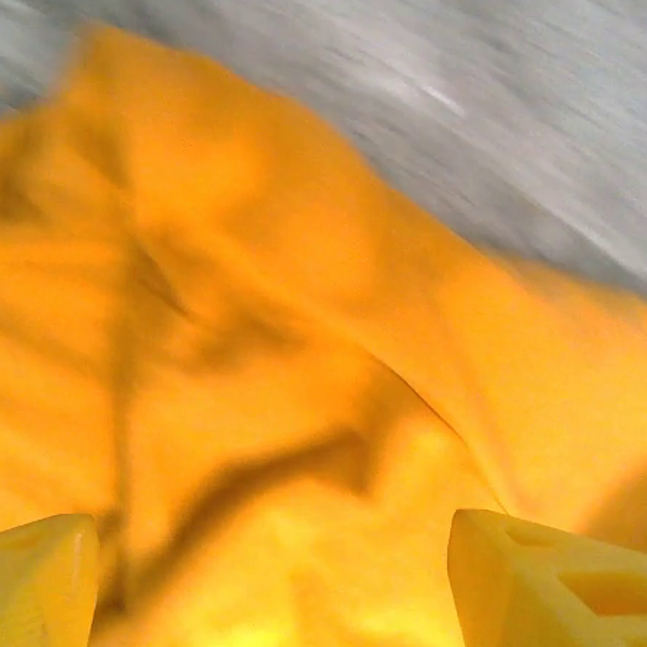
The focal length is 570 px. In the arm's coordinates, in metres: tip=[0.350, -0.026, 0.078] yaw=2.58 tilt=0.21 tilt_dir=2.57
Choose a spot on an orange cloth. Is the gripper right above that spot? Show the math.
Orange cloth: pixel (148, 307)
Going straight down, the gripper lands at: (219, 360)
Error right in the image ≈ -0.017 m
Error up in the image ≈ 0.015 m
Image right, in the arm's axes = (cos(yaw), sin(yaw)) = (cos(2.58), sin(2.58)) = (-0.846, 0.533)
Image up, in the arm's axes = (-sin(yaw), cos(yaw)) = (-0.533, -0.846)
Move = error right × image right + error up × image up = -0.017 × (-0.846, 0.533) + 0.015 × (-0.533, -0.846) = (0.006, -0.022) m
Goal = tip + move = (0.350, -0.026) + (0.006, -0.022) = (0.356, -0.048) m
Distance to move = √(0.006² + (-0.022)²) = 0.023 m
Lined up (within 0.02 m)? 0.023 ≥ 0.02, so no
